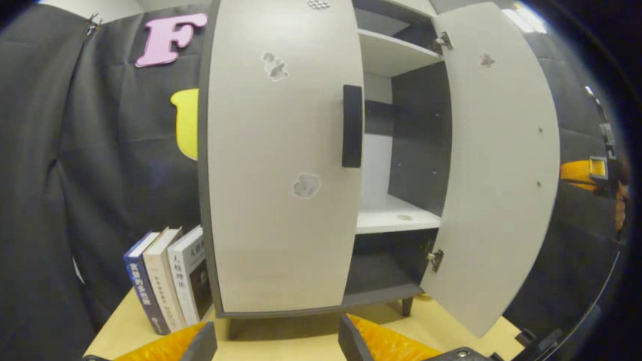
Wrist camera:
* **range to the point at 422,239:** 60.5 cm
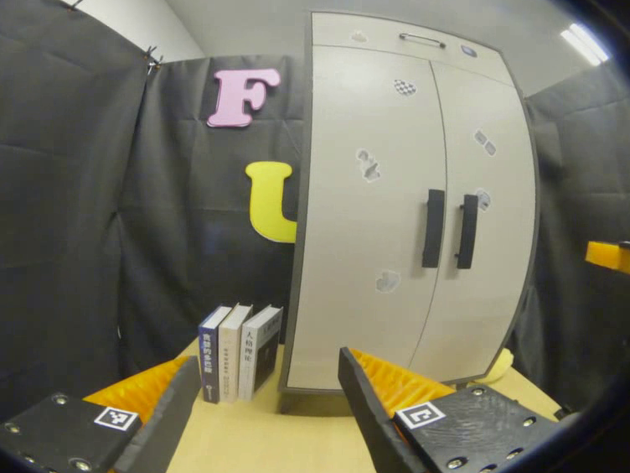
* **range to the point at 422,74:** 45.3 cm
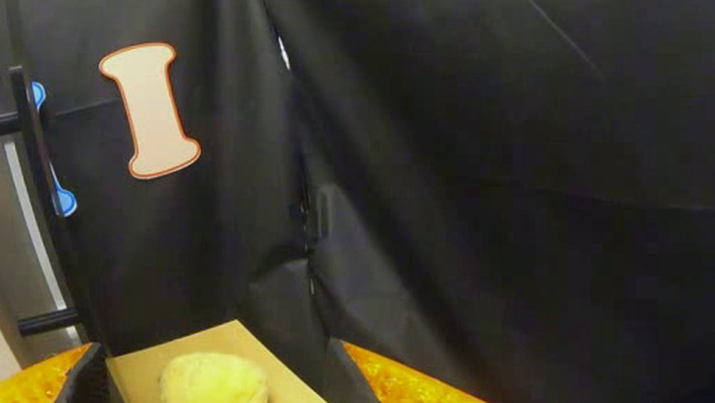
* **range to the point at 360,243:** 104.5 cm
